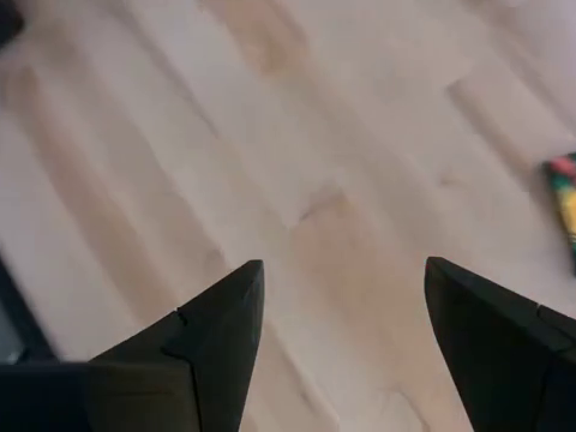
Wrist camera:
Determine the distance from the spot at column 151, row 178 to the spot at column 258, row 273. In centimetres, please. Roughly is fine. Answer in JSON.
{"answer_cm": 21}
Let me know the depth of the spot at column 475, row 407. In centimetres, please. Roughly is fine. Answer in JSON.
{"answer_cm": 9}
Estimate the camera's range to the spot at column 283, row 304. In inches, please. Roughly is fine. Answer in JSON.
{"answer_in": 10}
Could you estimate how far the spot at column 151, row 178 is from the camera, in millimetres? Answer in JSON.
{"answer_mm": 284}
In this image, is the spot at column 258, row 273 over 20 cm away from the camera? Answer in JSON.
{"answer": false}
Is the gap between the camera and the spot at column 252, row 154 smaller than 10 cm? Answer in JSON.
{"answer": false}
